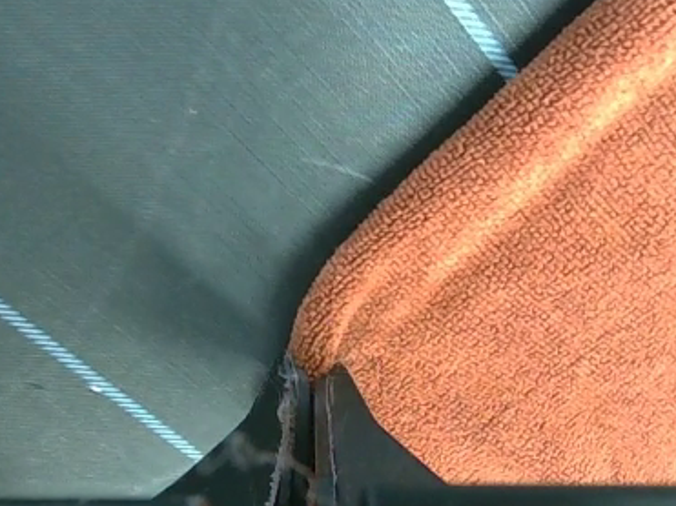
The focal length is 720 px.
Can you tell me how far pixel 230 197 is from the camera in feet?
0.45

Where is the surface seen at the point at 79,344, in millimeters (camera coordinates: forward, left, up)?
(148, 54, -19)

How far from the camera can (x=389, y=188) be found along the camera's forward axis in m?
0.14

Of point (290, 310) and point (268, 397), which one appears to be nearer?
point (268, 397)

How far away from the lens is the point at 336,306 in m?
0.14

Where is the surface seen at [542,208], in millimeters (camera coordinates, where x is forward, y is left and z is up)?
(138, -39, 8)

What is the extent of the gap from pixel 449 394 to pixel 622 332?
39 millimetres

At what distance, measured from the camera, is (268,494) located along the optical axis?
0.08 meters

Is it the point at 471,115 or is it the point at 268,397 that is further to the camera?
the point at 471,115

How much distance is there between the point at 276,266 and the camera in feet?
0.47

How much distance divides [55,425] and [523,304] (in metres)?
0.10

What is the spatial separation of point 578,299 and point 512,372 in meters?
0.02

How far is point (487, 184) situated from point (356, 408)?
49 mm

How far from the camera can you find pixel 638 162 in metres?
0.14

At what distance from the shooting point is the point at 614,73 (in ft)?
0.41

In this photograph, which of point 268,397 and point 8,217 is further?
point 8,217

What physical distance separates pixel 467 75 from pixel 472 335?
52 millimetres

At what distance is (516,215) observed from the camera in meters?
0.14

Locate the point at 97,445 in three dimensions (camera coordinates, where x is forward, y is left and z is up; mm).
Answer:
(159, 55, -44)

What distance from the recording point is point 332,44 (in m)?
0.13

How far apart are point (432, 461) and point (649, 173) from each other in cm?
7.5
